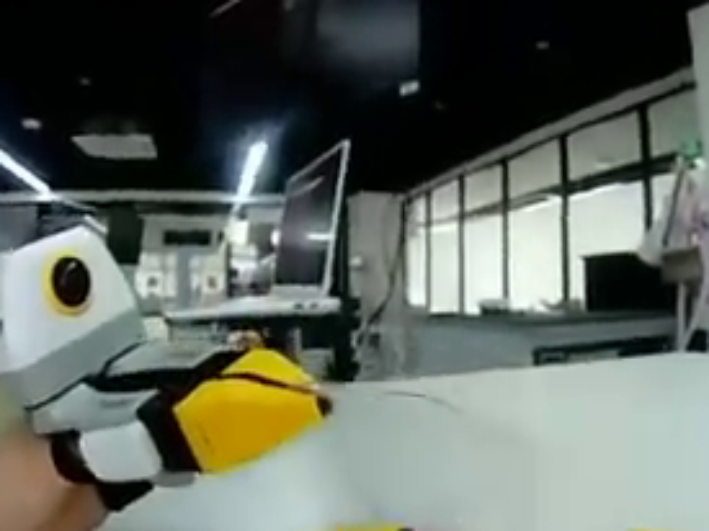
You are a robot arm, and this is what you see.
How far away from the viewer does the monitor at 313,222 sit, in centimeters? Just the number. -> 88.5
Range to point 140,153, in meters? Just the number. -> 4.966
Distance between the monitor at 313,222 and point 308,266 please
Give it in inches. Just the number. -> 2.8
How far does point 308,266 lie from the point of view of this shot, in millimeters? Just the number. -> 873
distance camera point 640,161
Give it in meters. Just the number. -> 3.360
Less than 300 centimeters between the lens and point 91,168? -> No.
